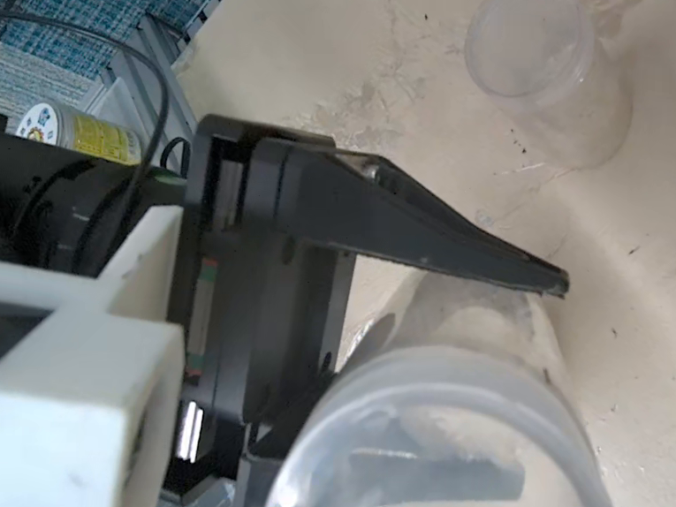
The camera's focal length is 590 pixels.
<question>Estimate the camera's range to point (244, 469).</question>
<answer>About 16.7 cm from the camera.</answer>
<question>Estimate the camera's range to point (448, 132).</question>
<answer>About 44.6 cm from the camera.</answer>
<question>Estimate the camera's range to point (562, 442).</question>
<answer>About 8.5 cm from the camera.</answer>
